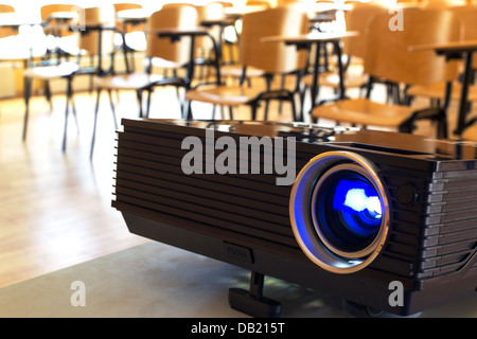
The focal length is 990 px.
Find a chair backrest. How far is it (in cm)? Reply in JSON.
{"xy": [399, 43], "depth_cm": 394.1}
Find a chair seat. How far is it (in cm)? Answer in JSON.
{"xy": [364, 112], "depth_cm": 379.5}
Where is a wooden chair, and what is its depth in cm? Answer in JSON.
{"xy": [153, 53], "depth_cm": 496.9}
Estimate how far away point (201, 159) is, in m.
2.47
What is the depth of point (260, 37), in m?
4.42
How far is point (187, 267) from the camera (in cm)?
280.0
